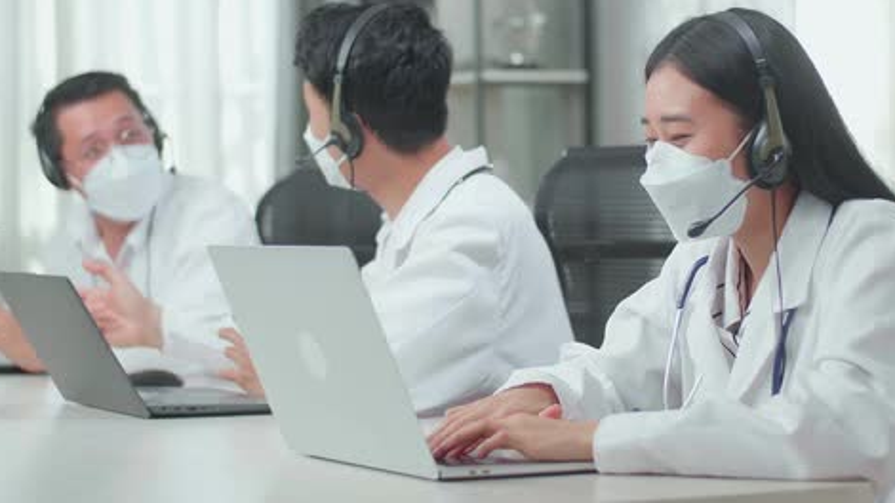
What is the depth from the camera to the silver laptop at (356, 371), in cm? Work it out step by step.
Opposite edges: (210, 251), (592, 470)
Physical size across the view ≈ 39.5 cm
Size in pixels = √((592 − 210)² + (470 − 251)²) = 440 px
Focal length ≈ 1720 px
Depth = focal length × physical size ÷ size in pixels = 1720 × 39.5 ÷ 440 = 154.4 cm
